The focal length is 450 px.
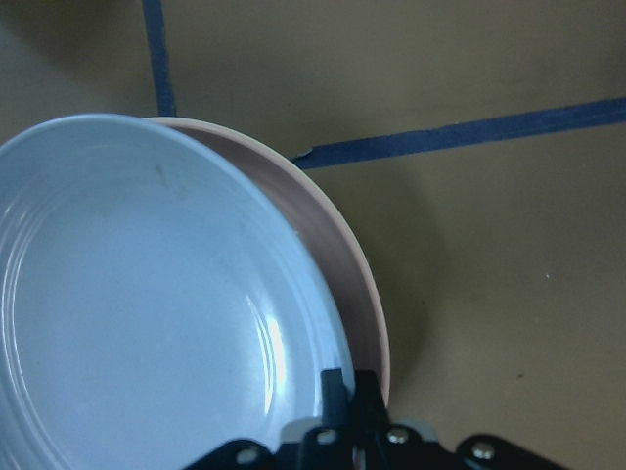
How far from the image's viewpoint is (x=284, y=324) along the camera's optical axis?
0.578ft

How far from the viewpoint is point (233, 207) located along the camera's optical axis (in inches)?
6.74

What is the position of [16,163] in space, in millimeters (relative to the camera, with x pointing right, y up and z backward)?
(-126, 29, -187)

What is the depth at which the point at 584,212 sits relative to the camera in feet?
0.62

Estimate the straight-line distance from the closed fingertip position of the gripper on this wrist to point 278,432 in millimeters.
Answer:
44

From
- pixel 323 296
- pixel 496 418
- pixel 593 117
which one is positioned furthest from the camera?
pixel 496 418

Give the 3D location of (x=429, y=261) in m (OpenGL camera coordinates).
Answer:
(0.050, -0.014, -0.205)

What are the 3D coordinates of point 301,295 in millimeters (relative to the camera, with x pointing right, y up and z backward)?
(-6, -23, -163)

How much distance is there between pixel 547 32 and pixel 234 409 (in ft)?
0.67

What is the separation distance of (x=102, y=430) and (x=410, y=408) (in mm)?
144

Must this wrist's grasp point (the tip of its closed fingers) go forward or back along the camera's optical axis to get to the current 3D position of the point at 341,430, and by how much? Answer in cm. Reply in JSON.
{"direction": "back", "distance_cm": 4.1}

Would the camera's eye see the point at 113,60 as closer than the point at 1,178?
No

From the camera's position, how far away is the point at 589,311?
0.632ft

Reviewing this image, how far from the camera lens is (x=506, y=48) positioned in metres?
0.19

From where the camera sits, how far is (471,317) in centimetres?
20.4

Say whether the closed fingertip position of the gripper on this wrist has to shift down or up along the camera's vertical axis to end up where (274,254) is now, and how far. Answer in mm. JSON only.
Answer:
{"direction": "up", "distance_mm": 52}

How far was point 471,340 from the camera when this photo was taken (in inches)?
8.06

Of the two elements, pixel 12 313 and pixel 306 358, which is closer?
pixel 306 358

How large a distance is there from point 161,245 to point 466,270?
13.4 centimetres

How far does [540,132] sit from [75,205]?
202 millimetres

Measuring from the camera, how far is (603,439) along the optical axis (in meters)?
0.20

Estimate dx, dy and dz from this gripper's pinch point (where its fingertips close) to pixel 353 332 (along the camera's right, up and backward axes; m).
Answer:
(0.004, 0.016, -0.040)

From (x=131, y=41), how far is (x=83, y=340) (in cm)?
14.6

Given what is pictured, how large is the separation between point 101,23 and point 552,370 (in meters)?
0.27

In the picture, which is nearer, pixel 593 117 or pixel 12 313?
pixel 593 117

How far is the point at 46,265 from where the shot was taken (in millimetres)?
206

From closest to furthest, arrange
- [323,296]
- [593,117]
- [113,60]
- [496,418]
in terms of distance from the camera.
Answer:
1. [323,296]
2. [593,117]
3. [496,418]
4. [113,60]
